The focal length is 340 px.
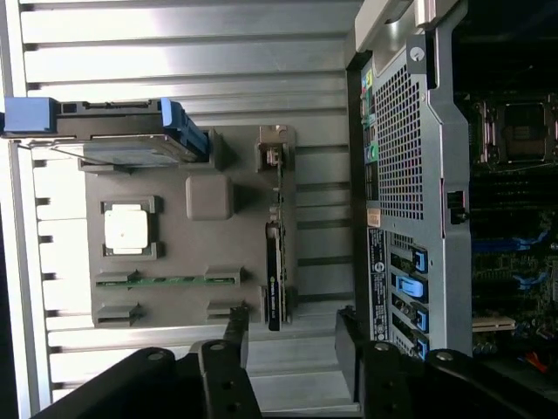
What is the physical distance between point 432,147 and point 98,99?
330 mm

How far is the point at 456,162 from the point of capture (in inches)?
7.88

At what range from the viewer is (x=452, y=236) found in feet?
0.662

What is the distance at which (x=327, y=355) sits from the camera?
14.69 inches

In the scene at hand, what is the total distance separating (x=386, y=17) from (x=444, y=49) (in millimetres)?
57

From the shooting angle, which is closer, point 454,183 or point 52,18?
point 454,183

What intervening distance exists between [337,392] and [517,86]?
14.73 inches

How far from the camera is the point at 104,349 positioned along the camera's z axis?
1.208 ft

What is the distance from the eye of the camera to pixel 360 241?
0.356 metres

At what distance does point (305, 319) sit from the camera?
37.2 centimetres

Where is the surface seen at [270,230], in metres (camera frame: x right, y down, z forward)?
(-0.006, 0.014, 0.290)

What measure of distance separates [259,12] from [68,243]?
317mm

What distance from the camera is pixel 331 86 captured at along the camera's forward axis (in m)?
0.364

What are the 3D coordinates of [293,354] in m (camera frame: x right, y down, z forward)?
(0.016, 0.154, 0.373)

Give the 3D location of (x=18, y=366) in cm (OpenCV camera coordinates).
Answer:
(-27.8, 16.3, 36.4)

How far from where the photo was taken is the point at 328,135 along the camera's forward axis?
1.199 feet

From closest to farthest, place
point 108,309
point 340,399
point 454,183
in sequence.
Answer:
1. point 454,183
2. point 108,309
3. point 340,399

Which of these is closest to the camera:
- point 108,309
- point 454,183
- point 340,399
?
point 454,183

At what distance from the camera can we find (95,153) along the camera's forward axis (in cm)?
25.3

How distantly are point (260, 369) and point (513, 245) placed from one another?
297mm

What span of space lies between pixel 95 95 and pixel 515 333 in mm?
508

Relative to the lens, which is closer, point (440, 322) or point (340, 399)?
point (440, 322)
